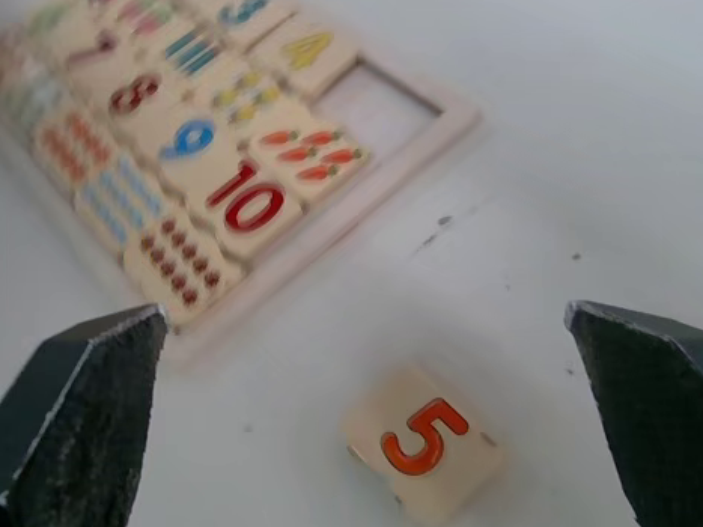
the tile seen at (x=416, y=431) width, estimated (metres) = 0.036
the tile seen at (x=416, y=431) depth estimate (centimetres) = 15.1
